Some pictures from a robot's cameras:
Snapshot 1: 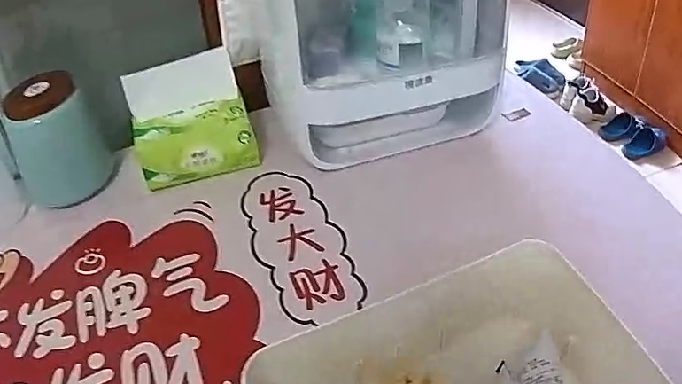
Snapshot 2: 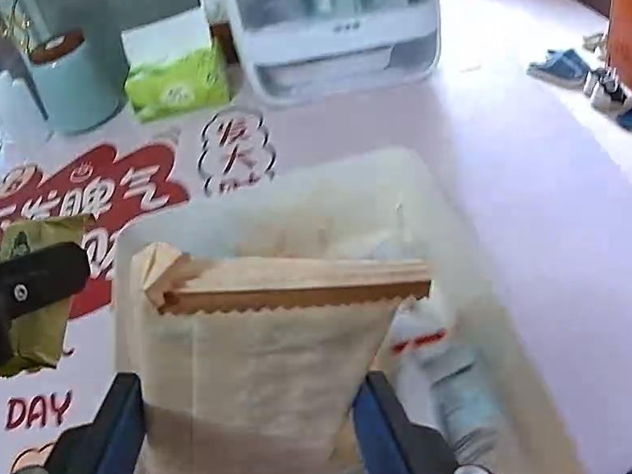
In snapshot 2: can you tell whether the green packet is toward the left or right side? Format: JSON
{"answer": "left"}
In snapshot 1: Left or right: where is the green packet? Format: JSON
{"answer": "left"}
